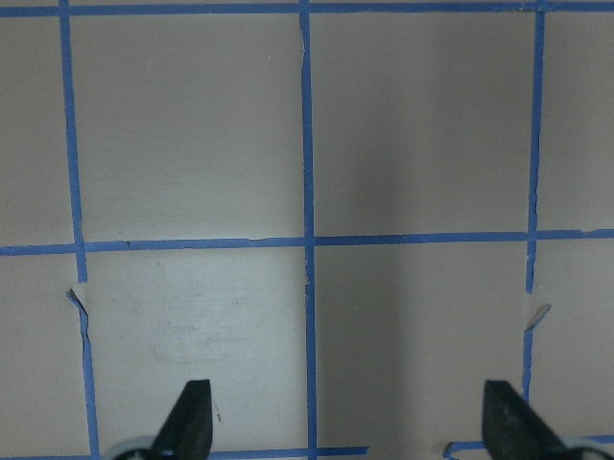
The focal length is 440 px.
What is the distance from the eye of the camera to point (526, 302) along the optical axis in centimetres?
49.2

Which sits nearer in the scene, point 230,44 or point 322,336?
point 230,44

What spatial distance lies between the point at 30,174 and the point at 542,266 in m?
0.555

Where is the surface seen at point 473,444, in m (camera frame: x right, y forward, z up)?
(0.186, 0.508, -0.247)

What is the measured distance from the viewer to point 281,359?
489 millimetres

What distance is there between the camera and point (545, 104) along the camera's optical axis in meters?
0.469

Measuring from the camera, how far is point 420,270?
484 millimetres

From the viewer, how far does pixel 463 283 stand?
1.598 ft

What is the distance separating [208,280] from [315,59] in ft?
0.843

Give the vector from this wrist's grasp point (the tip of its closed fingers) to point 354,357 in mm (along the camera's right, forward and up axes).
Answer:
(36, 331, -84)

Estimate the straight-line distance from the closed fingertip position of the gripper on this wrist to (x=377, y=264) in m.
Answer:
0.327

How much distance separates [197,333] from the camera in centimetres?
48.3

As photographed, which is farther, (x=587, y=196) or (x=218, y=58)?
(x=587, y=196)

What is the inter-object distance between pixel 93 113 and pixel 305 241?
0.837ft

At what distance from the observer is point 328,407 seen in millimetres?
497

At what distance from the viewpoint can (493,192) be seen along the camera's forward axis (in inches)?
18.78

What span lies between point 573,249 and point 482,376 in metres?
0.173

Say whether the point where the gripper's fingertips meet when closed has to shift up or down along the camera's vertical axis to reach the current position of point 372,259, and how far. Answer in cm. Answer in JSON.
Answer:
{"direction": "up", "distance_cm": 2.6}

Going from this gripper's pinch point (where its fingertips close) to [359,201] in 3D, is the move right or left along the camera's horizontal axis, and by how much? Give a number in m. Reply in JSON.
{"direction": "right", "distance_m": 0.039}

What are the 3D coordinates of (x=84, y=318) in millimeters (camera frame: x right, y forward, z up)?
(-243, 477, -96)

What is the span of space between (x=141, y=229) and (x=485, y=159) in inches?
14.68

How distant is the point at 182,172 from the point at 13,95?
0.609ft

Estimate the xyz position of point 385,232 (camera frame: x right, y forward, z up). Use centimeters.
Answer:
(8.0, 47.8, -0.3)

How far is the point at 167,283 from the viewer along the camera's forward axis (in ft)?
1.561
